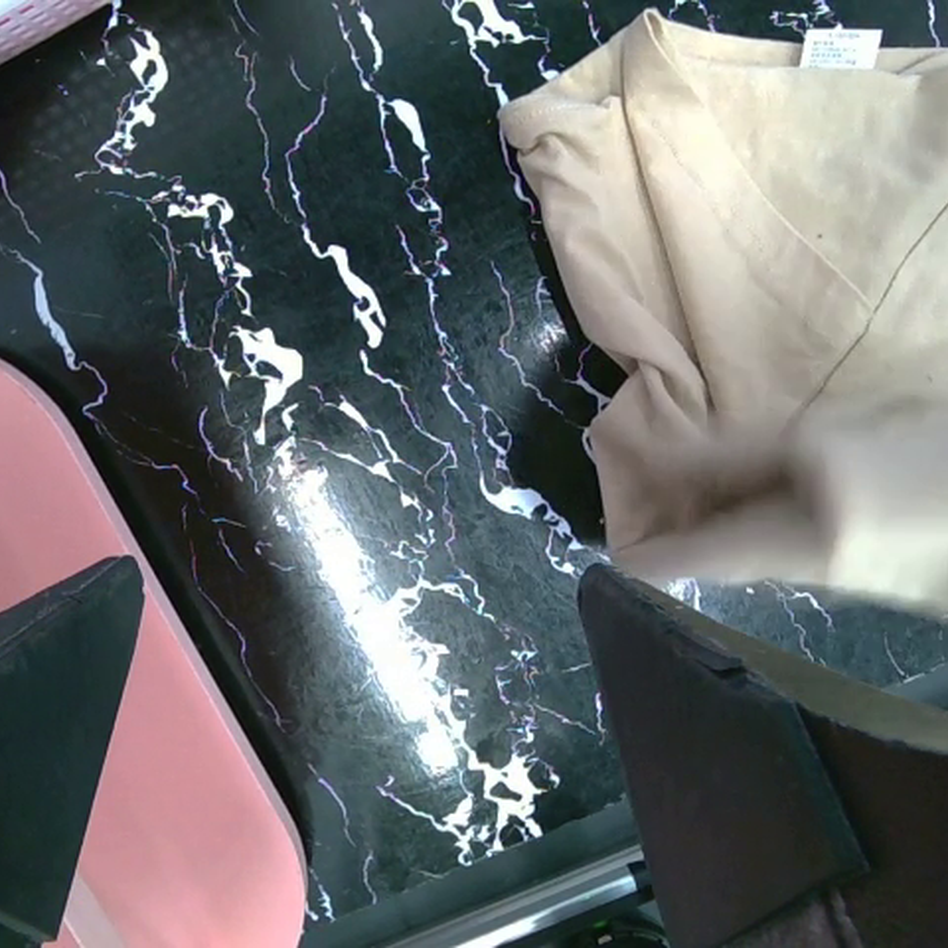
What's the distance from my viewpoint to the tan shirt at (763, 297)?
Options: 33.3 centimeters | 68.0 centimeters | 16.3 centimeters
33.3 centimeters
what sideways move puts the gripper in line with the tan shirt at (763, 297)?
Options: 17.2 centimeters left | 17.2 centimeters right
17.2 centimeters right
